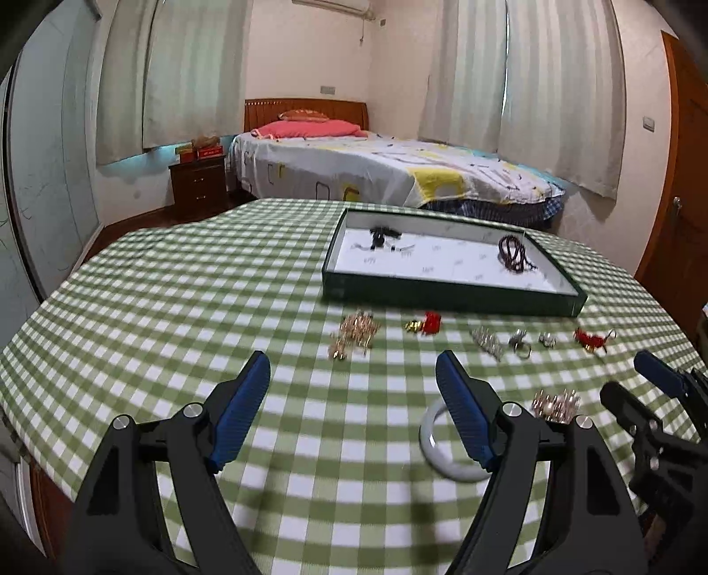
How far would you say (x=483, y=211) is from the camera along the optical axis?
86.8cm

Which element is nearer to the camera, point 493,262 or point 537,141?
point 493,262

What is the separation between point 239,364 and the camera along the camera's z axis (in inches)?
7.94

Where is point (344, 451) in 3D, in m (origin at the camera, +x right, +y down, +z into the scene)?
(-0.006, 0.104, 0.149)

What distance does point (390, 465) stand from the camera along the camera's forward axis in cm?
14.1

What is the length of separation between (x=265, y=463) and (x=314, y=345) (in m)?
0.111

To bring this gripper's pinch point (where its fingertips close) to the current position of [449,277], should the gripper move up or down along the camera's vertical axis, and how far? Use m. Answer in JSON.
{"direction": "up", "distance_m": 0.046}

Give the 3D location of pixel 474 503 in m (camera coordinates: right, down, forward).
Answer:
(0.073, 0.132, 0.113)

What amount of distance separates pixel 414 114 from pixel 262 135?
140.9cm

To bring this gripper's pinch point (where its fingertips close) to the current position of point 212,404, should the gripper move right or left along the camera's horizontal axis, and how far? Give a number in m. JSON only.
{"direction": "left", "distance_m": 0.046}

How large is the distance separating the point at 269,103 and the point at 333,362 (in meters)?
2.620

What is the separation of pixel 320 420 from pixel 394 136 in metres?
2.850

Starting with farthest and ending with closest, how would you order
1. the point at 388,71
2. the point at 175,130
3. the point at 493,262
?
the point at 388,71 → the point at 175,130 → the point at 493,262

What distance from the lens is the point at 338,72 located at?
2248 mm

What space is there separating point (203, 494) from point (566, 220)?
2.041 metres

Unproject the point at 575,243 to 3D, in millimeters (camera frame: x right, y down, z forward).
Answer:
(621, -119, 574)

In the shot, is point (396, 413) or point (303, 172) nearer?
point (396, 413)

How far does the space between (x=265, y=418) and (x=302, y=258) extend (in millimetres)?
231

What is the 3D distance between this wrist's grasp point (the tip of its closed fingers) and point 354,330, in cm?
11.4

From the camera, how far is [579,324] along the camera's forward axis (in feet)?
0.854

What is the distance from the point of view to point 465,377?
0.300ft

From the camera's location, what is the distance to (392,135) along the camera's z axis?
2482 millimetres

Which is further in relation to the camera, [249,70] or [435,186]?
[249,70]

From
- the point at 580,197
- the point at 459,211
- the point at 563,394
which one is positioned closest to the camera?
the point at 563,394

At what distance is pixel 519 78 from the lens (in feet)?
3.919

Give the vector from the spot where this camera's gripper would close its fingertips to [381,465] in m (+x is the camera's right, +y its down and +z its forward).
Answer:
(0.017, 0.076, 0.011)

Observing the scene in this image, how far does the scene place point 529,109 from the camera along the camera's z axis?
4.084 feet
